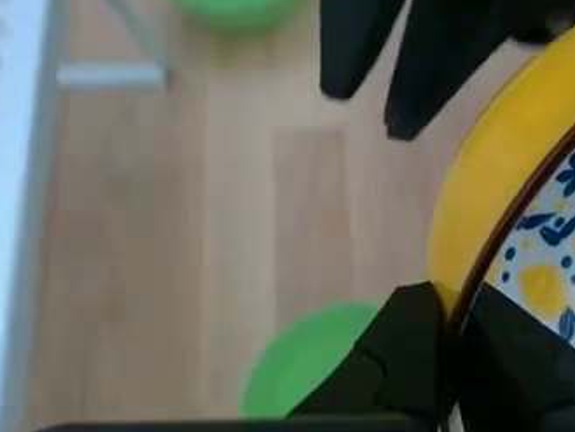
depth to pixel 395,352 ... 3 inches
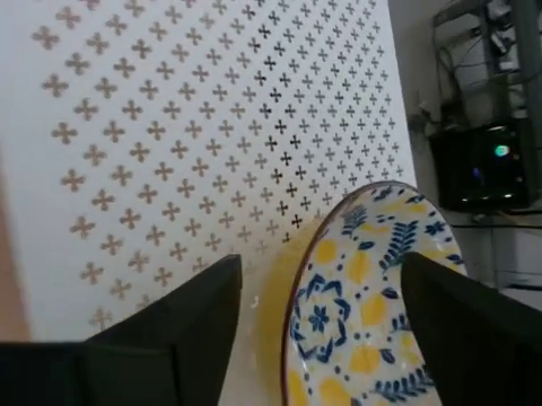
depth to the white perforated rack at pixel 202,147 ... 7 inches
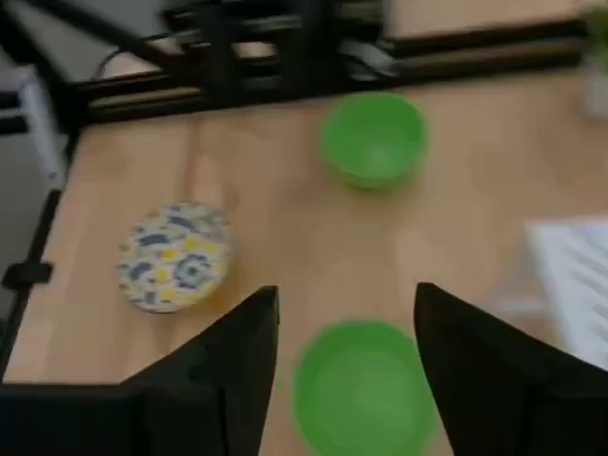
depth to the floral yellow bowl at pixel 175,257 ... 18 inches
